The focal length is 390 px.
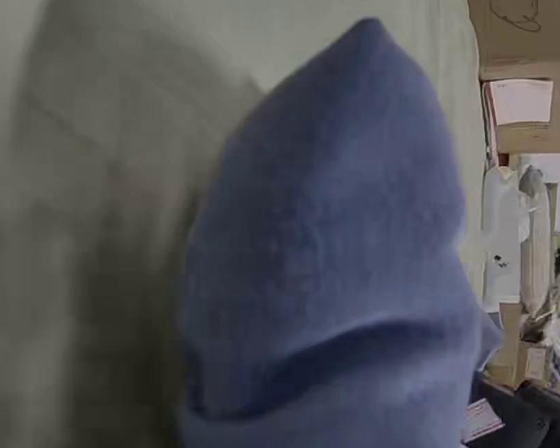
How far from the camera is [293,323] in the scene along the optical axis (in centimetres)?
6.1

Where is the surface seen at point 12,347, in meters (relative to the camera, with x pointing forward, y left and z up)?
(0.058, 0.049, -0.021)

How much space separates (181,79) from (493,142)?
84.9cm

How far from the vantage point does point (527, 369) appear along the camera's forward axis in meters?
1.321

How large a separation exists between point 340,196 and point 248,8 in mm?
77

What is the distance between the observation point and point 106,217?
0.076 meters

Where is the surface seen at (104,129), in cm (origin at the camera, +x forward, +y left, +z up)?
(7.4, 3.6, 1.9)

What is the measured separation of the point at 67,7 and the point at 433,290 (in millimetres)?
88

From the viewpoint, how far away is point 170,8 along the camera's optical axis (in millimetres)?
84

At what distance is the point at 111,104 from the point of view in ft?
0.245

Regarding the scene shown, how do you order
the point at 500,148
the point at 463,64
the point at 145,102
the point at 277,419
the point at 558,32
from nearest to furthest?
the point at 277,419 → the point at 145,102 → the point at 463,64 → the point at 558,32 → the point at 500,148

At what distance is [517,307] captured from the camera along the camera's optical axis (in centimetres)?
135.8

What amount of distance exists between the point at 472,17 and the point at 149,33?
85.8 cm

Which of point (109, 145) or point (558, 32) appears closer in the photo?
point (109, 145)

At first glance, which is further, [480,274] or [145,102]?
[480,274]

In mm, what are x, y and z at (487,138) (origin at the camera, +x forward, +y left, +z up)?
(699, -410, 178)

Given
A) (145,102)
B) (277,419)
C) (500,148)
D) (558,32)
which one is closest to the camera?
(277,419)

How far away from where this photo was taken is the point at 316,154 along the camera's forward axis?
0.062 m

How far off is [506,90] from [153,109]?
862 mm

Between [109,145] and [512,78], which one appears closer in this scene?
[109,145]

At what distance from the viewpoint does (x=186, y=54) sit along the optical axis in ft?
0.294

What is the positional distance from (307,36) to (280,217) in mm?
98

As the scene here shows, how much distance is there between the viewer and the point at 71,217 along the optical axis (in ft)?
0.227
